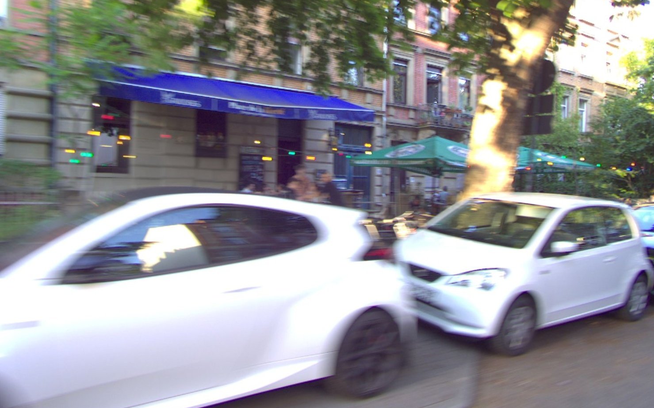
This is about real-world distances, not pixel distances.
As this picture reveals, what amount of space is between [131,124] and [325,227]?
11903 millimetres

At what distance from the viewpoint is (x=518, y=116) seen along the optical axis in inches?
283

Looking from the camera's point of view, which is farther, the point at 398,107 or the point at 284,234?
the point at 398,107

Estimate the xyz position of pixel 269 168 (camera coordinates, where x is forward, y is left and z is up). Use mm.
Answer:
(15912, 2142, 1245)

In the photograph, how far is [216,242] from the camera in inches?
112

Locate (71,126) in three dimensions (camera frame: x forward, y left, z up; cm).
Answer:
(1113, 685, 200)

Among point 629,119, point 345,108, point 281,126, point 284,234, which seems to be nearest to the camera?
point 284,234

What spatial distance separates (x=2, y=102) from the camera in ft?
36.4

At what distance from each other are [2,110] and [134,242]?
10662mm

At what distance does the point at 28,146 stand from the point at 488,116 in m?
11.8

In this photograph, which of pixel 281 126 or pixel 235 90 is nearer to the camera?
pixel 235 90

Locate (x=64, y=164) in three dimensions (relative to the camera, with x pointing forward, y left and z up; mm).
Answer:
(12146, 7672, 1104)

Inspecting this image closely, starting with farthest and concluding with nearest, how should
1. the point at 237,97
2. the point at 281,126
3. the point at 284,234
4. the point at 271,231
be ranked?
the point at 281,126, the point at 237,97, the point at 284,234, the point at 271,231

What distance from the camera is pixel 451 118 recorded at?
20.9 meters

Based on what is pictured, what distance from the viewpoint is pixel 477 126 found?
23.6 feet

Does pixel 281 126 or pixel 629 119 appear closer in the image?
pixel 281 126

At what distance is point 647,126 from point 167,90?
17509 mm

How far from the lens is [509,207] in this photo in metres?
6.48

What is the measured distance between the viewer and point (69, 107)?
11142mm

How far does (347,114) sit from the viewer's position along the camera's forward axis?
14587 mm

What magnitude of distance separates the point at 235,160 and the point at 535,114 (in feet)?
32.4

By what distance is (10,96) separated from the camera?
36.8 feet

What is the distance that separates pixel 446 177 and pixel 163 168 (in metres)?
13.6
